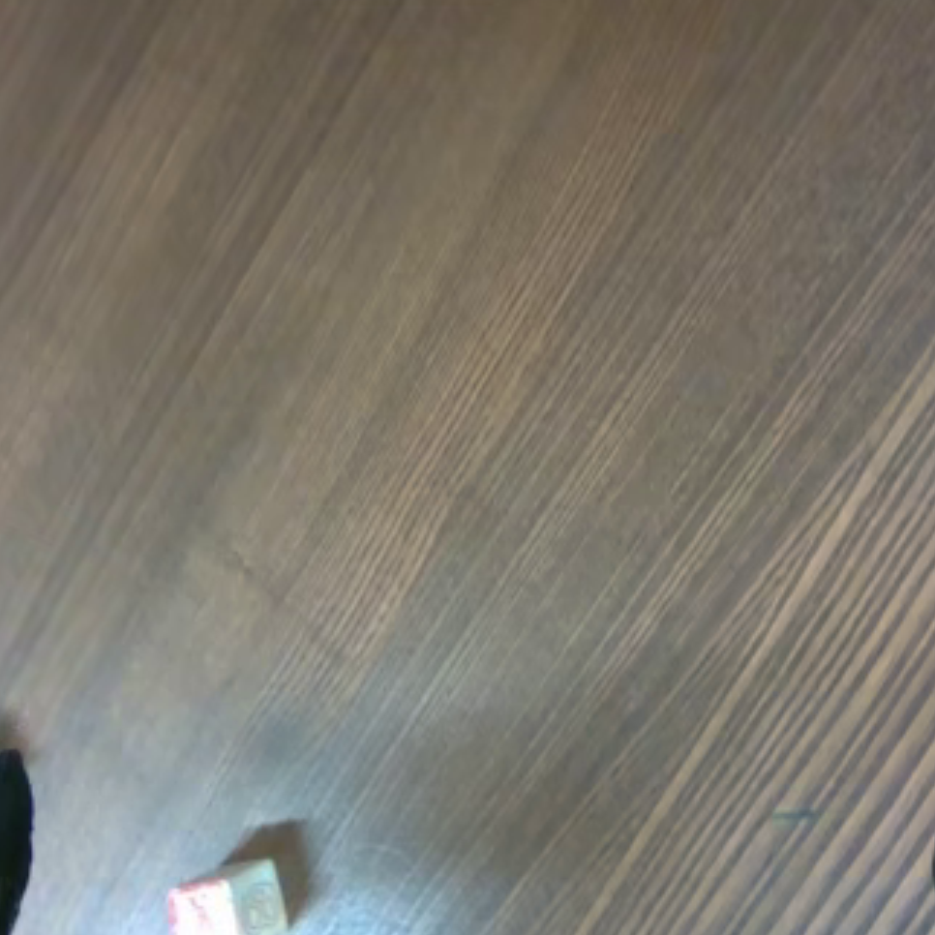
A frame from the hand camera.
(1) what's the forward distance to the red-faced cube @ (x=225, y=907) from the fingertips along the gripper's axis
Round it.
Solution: Approx. 18cm.
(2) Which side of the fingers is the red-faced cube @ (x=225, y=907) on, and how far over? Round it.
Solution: Just about 10cm left.
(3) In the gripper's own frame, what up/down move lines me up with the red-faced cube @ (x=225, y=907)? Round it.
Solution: You'd move 22cm down.
